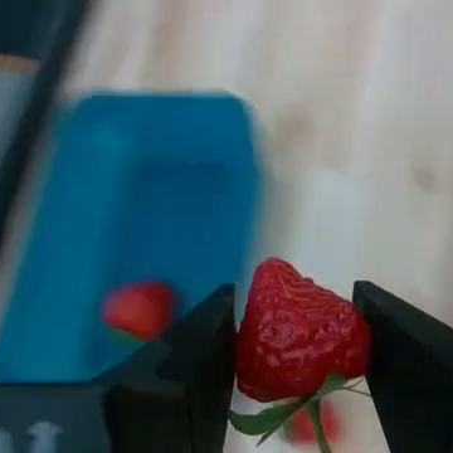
[request] Tell me how wide the red strawberry at pixel column 140, row 306 is.
[A] 11 centimeters
[B] 7 centimeters
[C] 4 centimeters
[D] 17 centimeters
[reply] [C] 4 centimeters
